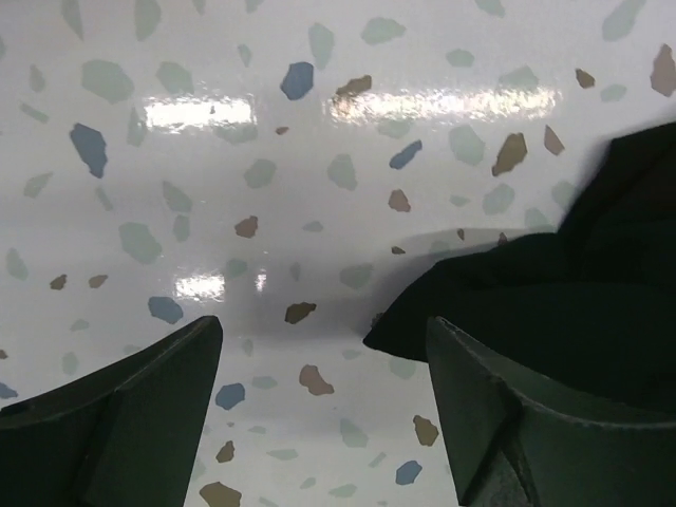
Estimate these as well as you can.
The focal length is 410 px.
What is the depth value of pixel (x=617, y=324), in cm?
about 18.5 centimetres
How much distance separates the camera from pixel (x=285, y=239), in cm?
about 18.0 centimetres
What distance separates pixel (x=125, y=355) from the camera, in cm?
about 18.7 centimetres
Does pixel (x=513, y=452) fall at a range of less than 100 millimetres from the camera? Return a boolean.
true
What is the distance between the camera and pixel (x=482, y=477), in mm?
about 89 millimetres
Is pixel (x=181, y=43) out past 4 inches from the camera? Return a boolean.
true
